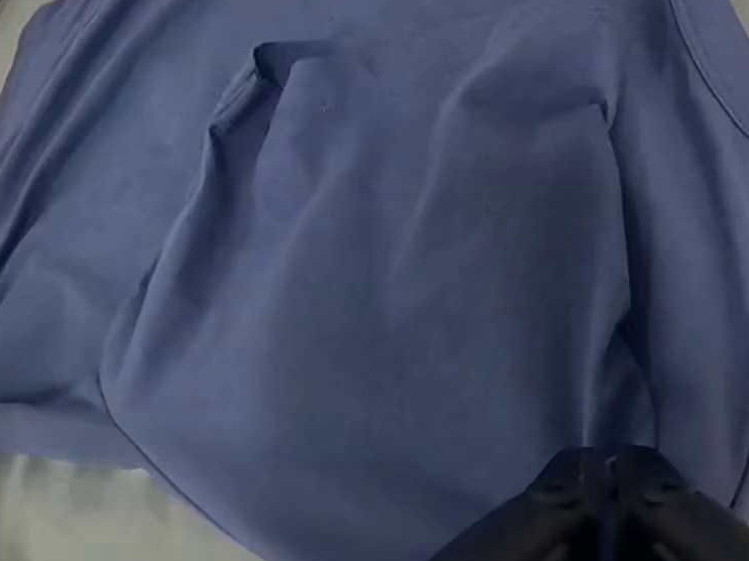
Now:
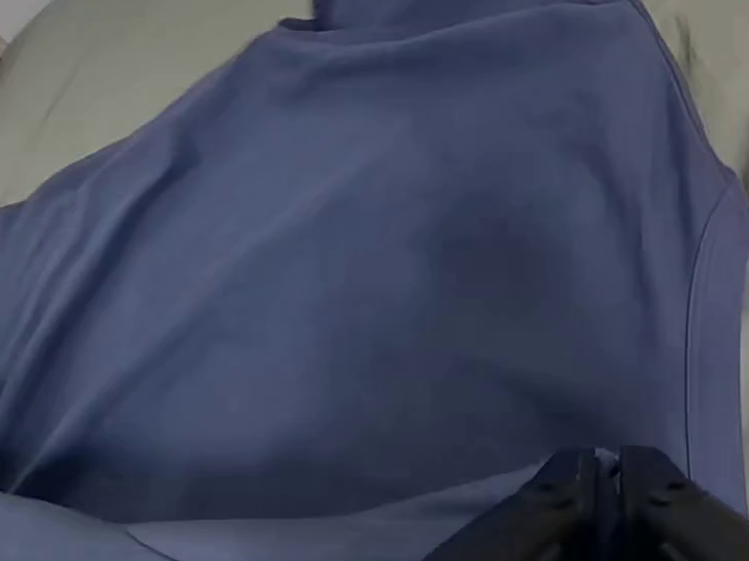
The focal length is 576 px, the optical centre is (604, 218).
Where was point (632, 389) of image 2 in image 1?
out of view
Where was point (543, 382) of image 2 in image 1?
out of view
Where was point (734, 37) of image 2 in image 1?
out of view
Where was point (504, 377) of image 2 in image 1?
out of view
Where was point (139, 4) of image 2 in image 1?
out of view
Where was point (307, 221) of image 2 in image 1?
out of view
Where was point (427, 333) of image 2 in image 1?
out of view
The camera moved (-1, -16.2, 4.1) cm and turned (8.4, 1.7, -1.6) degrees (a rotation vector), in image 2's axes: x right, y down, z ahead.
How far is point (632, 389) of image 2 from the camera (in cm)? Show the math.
In image 1: out of view, so can't triangulate
Estimated depth ~ 18.8 cm
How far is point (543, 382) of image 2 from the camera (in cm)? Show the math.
In image 1: out of view, so can't triangulate
Estimated depth ~ 19.5 cm
